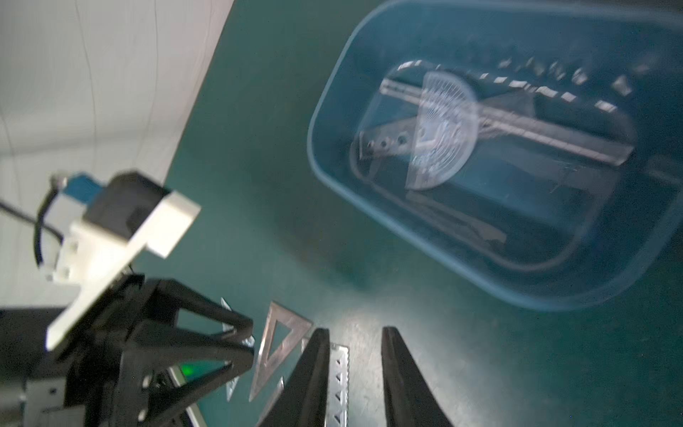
Ranking pixel (231, 294) and pixel (447, 154) by depth, the farther comes out as pixel (231, 294).
Measured from the camera, pixel (249, 269) is 35cm away.
The picture puts pixel (87, 218) at a depth of 13cm.
The range from the camera to pixel (168, 133) is 49cm.
The nearer to the camera, of pixel (397, 305) and pixel (298, 50), is pixel (397, 305).
